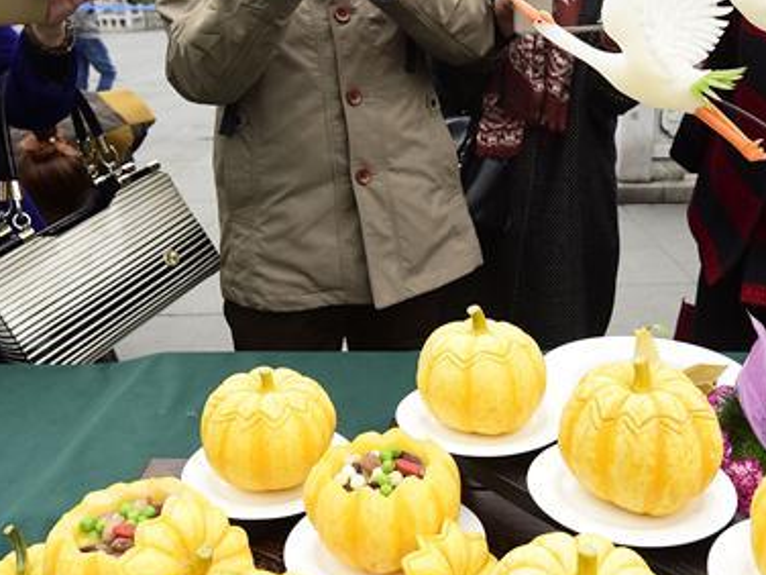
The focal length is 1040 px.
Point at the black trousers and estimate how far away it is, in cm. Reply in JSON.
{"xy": [351, 323], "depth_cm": 135.6}
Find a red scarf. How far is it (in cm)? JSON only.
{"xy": [530, 58], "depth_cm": 141.8}
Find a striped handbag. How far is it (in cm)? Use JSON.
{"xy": [84, 255], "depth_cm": 120.4}
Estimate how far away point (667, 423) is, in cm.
67.7
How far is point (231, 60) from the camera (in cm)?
113.7
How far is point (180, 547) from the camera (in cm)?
68.3
